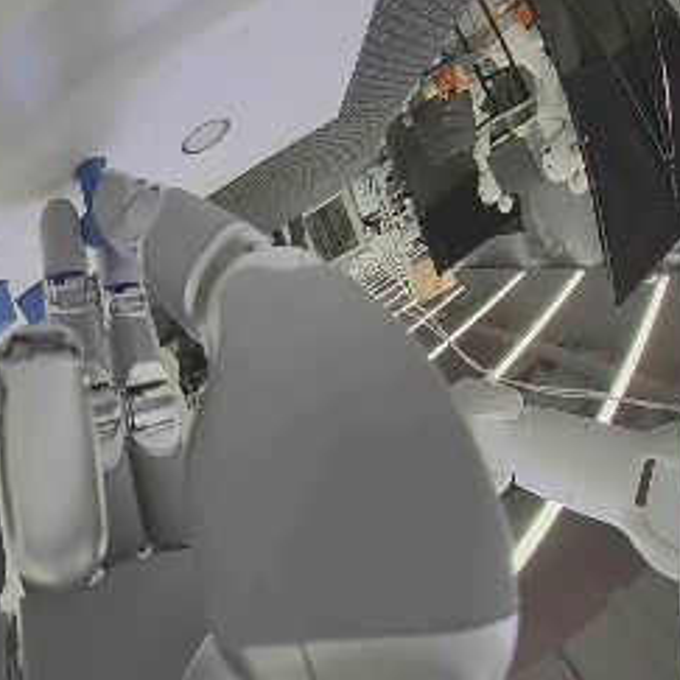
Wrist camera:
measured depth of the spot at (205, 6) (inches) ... 3
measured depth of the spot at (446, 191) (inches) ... 112
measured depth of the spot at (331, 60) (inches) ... 6
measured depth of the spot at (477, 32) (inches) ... 71
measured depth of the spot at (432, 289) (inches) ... 160
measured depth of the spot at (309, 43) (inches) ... 5
